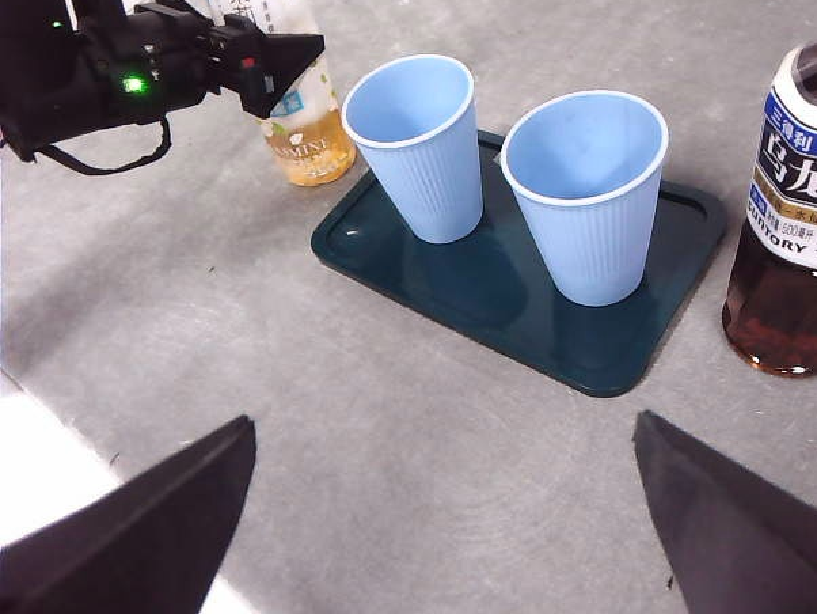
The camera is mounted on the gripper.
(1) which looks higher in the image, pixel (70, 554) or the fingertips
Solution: In the image, the fingertips appear higher than pixel (70, 554).
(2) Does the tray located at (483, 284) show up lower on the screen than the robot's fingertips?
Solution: No.
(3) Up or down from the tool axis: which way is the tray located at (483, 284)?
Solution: In the gripper frame, the vertical direction toward the tray located at (483, 284) is down.
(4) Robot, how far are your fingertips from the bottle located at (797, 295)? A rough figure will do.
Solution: Distance is 22 cm.
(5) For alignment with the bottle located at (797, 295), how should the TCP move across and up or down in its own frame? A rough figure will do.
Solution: The gripper should go 16 cm to the right and 3 cm down.
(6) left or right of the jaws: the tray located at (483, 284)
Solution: Right!
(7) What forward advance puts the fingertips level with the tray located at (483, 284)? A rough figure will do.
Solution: The tray located at (483, 284): 28 cm.
